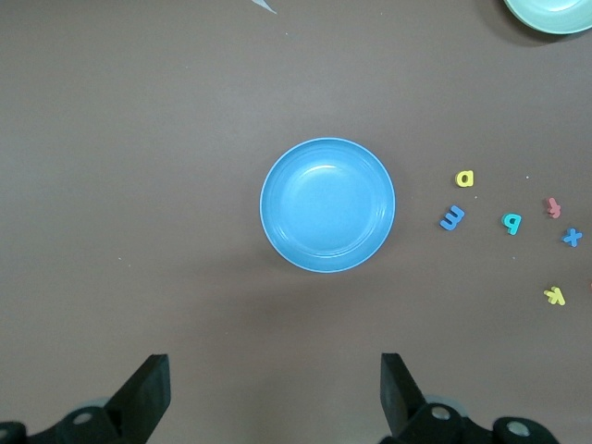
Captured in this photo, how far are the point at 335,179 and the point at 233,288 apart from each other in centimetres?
22.9

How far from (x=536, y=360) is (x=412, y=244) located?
0.302 m

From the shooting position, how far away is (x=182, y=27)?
19.54 inches

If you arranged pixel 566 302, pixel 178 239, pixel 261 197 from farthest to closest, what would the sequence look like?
pixel 566 302 → pixel 178 239 → pixel 261 197

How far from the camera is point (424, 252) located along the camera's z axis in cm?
56.2

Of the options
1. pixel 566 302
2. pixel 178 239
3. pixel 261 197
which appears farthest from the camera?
pixel 566 302

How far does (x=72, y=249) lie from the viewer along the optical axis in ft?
1.775

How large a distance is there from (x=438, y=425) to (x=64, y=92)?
1.980 feet

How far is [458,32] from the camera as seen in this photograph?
511 mm

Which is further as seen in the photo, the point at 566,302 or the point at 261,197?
the point at 566,302

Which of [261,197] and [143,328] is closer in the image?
[261,197]

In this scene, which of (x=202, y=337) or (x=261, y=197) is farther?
(x=202, y=337)

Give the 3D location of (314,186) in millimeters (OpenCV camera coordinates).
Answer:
(23, -59, 534)

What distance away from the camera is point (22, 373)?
570 mm

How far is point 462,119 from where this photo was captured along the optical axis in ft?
1.742

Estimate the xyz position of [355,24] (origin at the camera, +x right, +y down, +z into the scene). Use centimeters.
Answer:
(8.0, -28.6, 50.4)

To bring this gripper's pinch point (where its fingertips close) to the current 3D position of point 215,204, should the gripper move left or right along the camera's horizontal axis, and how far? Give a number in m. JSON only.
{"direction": "left", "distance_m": 0.115}

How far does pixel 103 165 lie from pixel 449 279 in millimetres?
558

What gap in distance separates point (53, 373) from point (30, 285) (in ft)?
0.488

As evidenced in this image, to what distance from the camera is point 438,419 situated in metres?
0.101

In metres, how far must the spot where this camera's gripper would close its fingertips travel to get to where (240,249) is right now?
0.395

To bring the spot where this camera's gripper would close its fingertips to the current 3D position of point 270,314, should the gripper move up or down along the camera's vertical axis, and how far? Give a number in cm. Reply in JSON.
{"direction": "down", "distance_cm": 7.9}

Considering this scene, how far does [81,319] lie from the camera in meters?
0.559

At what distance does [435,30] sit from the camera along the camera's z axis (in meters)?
0.509

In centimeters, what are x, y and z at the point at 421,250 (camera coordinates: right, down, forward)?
(19.2, 3.8, 56.1)

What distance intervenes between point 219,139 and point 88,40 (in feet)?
0.732

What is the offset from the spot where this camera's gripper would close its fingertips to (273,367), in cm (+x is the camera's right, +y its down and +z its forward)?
(-3.1, 16.9, 41.9)
